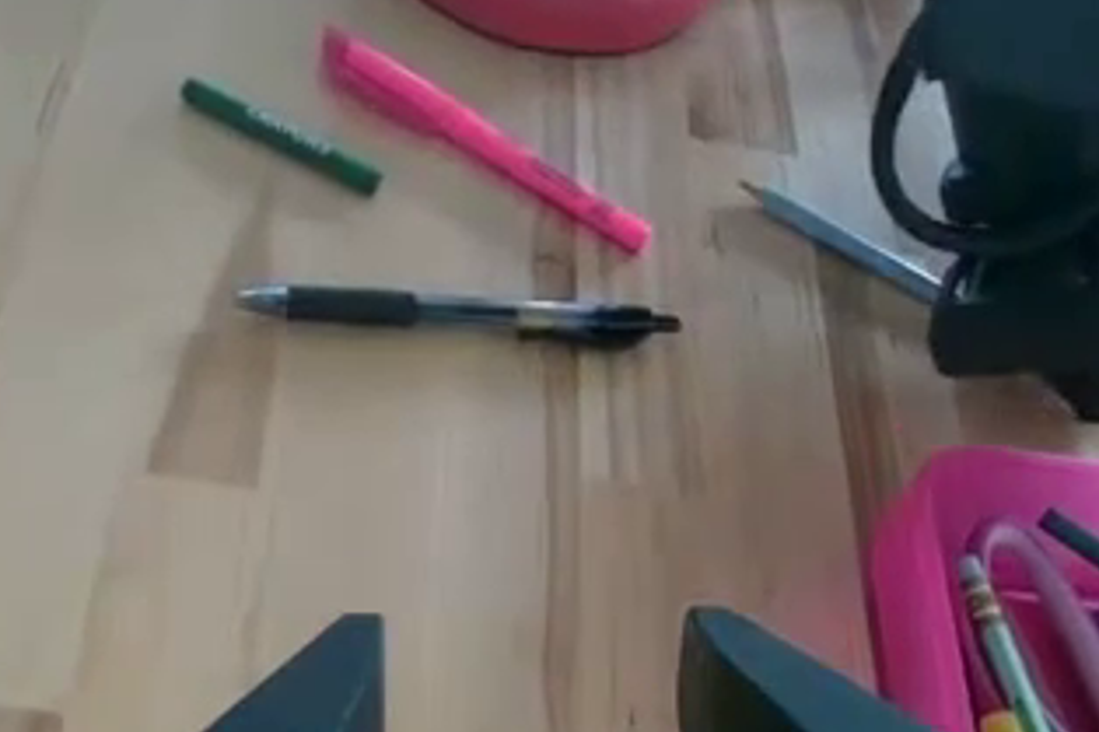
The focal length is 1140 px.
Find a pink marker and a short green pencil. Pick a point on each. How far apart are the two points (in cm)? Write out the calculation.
Pink marker: at (372, 75), depth ≈ 39.3 cm
Short green pencil: at (246, 120), depth ≈ 37.5 cm
Difference in the image plane ≈ 4.6 cm
Depth difference = 39.3 − 37.5 = 1.8 cm
Straight-line distance = √(difference in the image plane² + depth difference²) = √(4.6² + 1.8²) = 4.9 cm
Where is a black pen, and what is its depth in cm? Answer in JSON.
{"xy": [596, 323], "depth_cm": 35.8}
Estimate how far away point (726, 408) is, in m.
0.360
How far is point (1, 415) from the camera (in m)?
0.312
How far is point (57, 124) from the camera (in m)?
0.365
